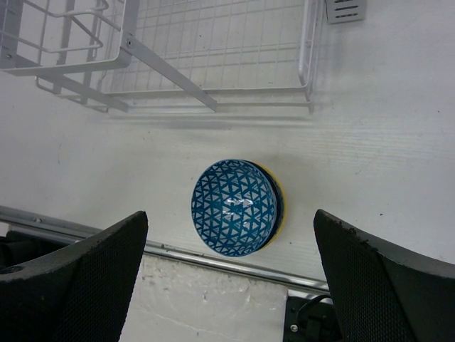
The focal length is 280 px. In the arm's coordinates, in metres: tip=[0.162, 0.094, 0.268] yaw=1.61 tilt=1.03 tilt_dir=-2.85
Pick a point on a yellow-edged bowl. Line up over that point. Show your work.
Yellow-edged bowl: at (279, 203)
Spot straight below the gripper: (303, 205)
Error right in the picture ≈ -0.016 m
Error up in the picture ≈ 0.003 m
Picture right, in the arm's axes = (cos(yaw), sin(yaw)) = (cos(1.61), sin(1.61)) = (-0.039, 0.999)
Picture up, in the arm's axes = (-sin(yaw), cos(yaw)) = (-0.999, -0.039)
Move = error right × picture right + error up × picture up = -0.016 × (-0.039, 0.999) + 0.003 × (-0.999, -0.039) = (-0.002, -0.016) m
Goal = tip + move = (0.162, 0.094) + (-0.002, -0.016) = (0.160, 0.078) m
Distance to move = √((-0.002)² + (-0.016)²) = 0.016 m
Lined up before the move (within 0.02 m)? 0.016 < 0.02, so yes
